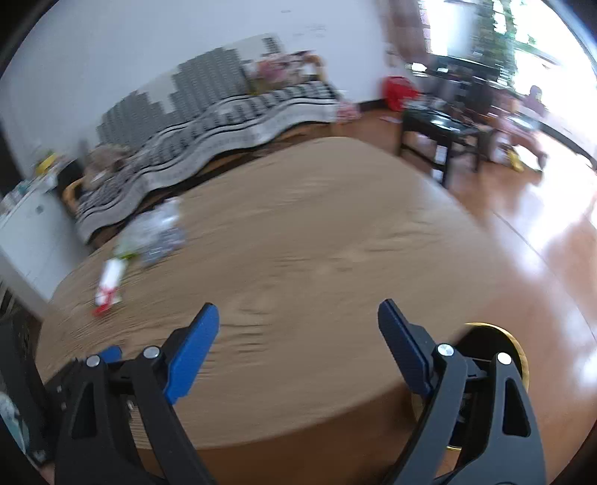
Who's closer to the camera, the surface at <465, 309> or the surface at <231, 112>? The surface at <465, 309>.
please estimate depth for the surface at <197, 103> 120.6cm.
Distance from the surface at <144, 224> to the surface at <197, 103>? 126.8cm.
Estimate the distance that separates the surface at <231, 112> and the surface at <249, 141>. 18.7cm.
the surface at <368, 126> further from lens than the surface at <249, 141>
Return a boolean. True
Can you tell how much farther the camera is from the surface at <144, 224> than from the surface at <337, 302>? 15.1cm.
